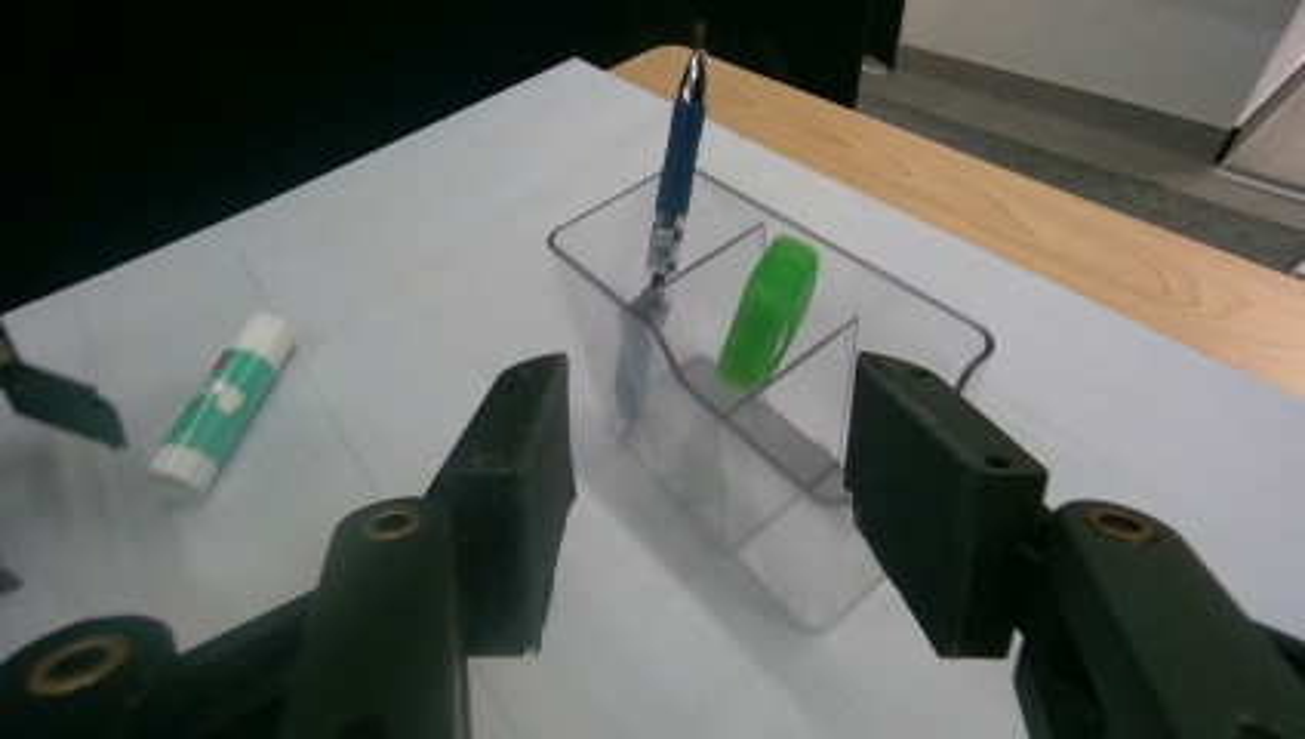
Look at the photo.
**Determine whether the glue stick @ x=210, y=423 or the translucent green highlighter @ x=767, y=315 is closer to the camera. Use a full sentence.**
Of the glue stick @ x=210, y=423 and the translucent green highlighter @ x=767, y=315, the one in front from the camera's view is the translucent green highlighter.

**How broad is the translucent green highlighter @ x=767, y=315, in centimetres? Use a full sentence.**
The estimated width of the translucent green highlighter @ x=767, y=315 is 1.8 cm.

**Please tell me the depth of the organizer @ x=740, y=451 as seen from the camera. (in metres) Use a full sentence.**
The organizer @ x=740, y=451 lies at roughly 0.179 m from the camera.

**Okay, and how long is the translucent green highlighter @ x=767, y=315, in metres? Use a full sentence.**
The object referred to as the translucent green highlighter @ x=767, y=315 is roughly 0.046 m long.

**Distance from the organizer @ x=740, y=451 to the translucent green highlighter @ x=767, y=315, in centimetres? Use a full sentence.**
A straight line from the translucent green highlighter @ x=767, y=315 to the organizer @ x=740, y=451 would be 3.7 cm long.

